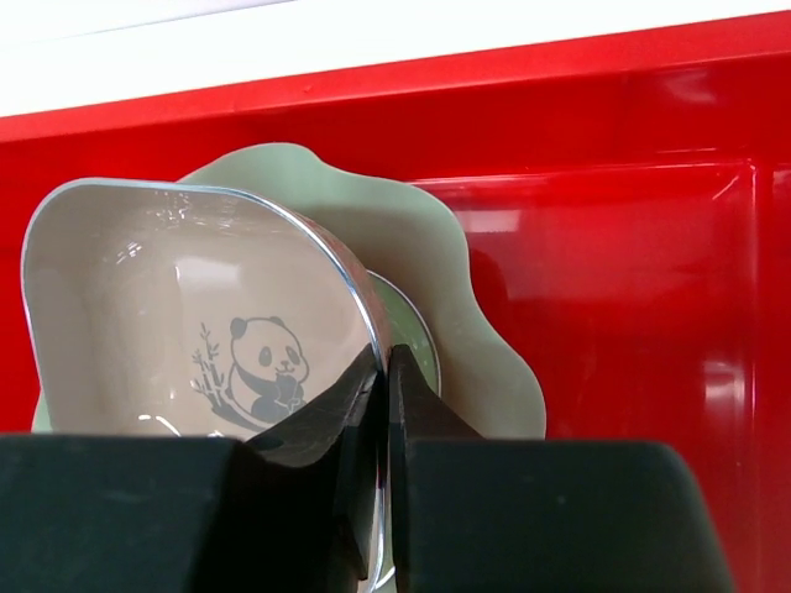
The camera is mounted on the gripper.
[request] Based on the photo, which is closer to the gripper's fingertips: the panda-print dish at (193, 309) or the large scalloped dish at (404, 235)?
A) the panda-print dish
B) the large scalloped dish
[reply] B)
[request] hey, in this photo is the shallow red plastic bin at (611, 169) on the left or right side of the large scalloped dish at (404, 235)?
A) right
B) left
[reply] A)
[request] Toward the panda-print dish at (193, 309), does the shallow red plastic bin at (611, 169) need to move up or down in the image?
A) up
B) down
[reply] B)
